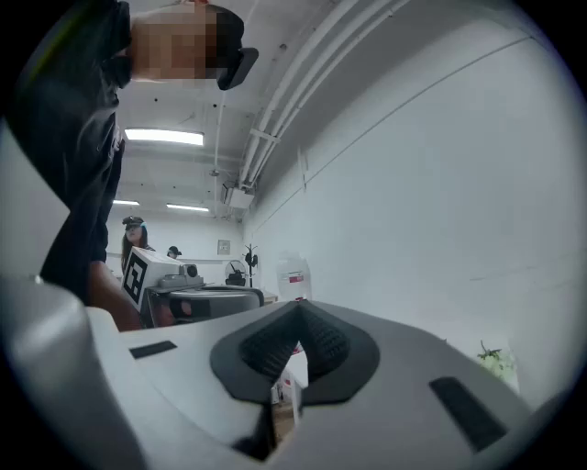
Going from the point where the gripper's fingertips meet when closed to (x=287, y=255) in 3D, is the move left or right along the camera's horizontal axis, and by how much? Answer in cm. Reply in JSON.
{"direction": "left", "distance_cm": 7.4}

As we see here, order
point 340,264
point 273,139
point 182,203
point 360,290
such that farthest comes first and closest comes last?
1. point 182,203
2. point 273,139
3. point 340,264
4. point 360,290

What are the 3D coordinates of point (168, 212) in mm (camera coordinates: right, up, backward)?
(-4822, 780, -4135)

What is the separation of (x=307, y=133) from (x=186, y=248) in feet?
17.485

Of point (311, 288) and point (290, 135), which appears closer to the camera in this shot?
point (311, 288)

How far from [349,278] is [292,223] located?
1061 mm

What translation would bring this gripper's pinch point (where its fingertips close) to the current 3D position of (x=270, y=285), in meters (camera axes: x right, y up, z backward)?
(-0.451, -0.874, -2.262)

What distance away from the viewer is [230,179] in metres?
3.210

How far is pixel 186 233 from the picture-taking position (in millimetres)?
4394

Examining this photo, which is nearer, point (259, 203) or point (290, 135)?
point (290, 135)

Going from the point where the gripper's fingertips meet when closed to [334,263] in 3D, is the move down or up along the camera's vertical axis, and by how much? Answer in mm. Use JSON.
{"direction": "down", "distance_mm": 197}

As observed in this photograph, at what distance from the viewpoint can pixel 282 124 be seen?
134.1cm

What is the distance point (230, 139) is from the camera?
2349 mm

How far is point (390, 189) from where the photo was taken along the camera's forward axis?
2.366 feet

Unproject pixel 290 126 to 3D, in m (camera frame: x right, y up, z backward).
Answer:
(-0.093, 1.820, -2.021)

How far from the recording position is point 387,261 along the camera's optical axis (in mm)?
714

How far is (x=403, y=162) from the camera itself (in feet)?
2.089

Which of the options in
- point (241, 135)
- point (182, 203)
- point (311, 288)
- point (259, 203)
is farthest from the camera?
point (182, 203)

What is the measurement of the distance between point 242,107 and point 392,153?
7.734 ft

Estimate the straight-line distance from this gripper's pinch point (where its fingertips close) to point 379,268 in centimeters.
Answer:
84.1

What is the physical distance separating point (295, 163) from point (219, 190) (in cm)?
288.5

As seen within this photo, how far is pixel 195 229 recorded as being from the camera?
4599 mm

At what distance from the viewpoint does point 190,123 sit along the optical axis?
1.768 m

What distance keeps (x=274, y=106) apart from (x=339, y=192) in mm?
1097

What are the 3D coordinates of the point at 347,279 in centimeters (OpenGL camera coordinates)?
(37.8, -34.2, -96.0)

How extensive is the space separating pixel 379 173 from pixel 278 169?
6.402ft

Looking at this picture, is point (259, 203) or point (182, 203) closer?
point (259, 203)
